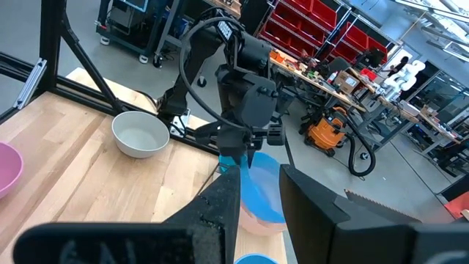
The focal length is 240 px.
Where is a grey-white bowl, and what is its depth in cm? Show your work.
Location: (141, 132)
Endpoints: (113, 134), (168, 134)
Apparent size = 168 - 113 = 55 px
True size: about 16.3 cm
Depth = focal length * true size / apparent size = 240 * 16.3 / 55 = 71.1 cm
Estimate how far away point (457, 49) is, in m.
4.810
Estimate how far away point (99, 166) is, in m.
0.636
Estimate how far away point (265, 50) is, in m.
0.424
